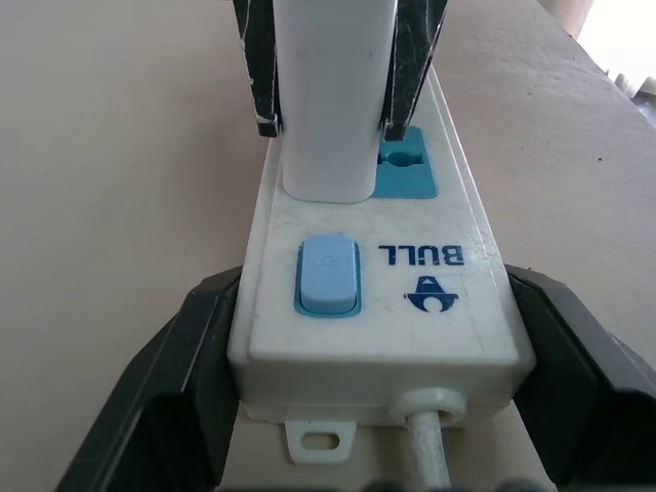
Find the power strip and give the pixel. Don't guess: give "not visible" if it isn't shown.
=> (x=373, y=308)
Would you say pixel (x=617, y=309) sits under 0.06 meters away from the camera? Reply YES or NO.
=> NO
